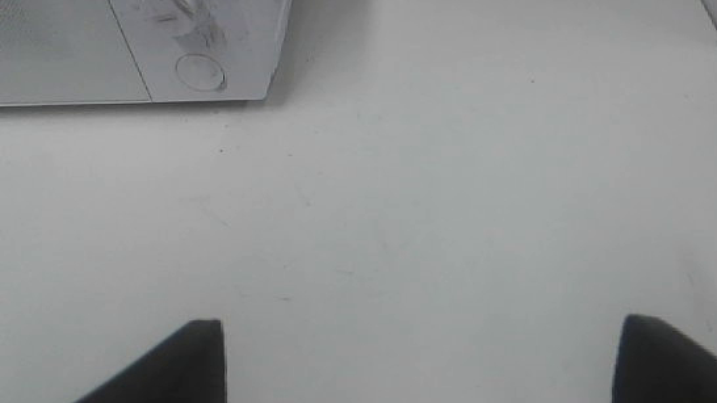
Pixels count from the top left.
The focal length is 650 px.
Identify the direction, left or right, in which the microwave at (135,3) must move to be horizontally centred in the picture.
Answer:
Right
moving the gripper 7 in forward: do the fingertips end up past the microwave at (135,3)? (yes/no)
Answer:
No
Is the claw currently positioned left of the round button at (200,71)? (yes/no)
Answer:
No
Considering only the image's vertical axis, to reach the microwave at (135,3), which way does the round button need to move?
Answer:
Up
